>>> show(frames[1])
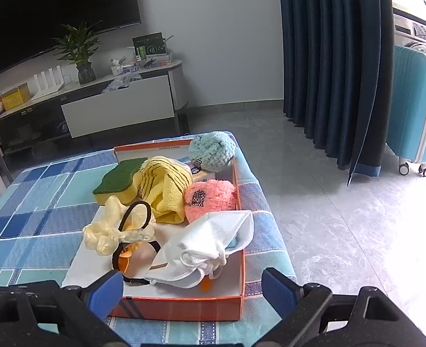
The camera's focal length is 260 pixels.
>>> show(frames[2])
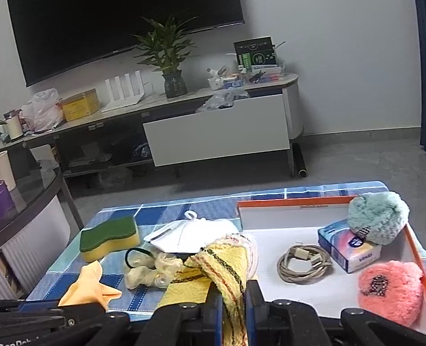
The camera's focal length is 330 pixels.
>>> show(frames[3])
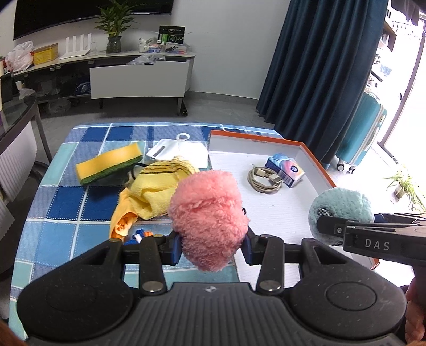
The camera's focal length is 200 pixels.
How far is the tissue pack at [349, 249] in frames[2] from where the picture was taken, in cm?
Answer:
36.4cm
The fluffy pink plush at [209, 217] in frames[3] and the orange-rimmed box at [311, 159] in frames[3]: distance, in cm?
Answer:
38.2cm
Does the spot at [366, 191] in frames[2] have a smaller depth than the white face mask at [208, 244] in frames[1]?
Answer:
No
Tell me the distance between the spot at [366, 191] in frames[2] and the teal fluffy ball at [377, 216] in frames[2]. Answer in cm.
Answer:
20.2cm
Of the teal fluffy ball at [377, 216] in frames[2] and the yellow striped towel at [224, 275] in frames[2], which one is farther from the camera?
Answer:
The teal fluffy ball
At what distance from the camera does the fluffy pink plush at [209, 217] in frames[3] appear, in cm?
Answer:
10.8cm
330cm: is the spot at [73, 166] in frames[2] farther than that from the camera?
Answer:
No
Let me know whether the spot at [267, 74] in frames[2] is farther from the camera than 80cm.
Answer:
Yes
